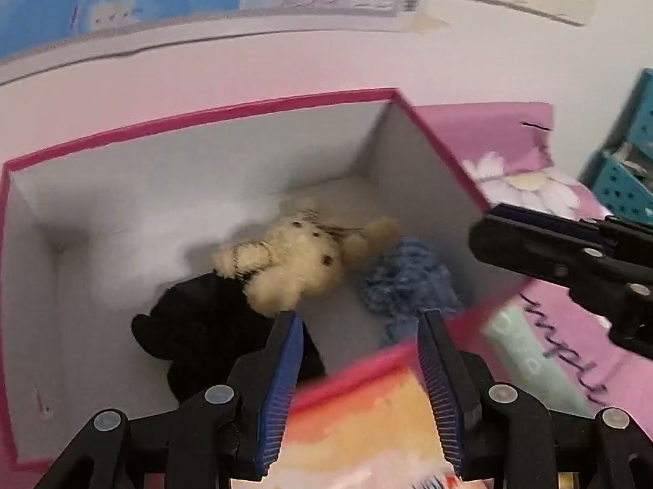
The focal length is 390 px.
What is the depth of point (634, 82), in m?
0.585
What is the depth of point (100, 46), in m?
0.193
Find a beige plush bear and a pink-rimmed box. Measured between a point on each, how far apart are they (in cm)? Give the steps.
Beige plush bear: at (304, 256), depth ~ 22.1 cm
Pink-rimmed box: at (106, 219), depth ~ 23.9 cm
Offset across the image ~ 15.5 cm
Depth offset = 23.9 - 22.1 = 1.8 cm
Total distance = sqrt(offset across the image**2 + depth offset**2) = sqrt(15.5**2 + 1.8**2) = 15.6 cm
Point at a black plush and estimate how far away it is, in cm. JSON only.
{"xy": [203, 323], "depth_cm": 19.7}
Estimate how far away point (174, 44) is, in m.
0.223
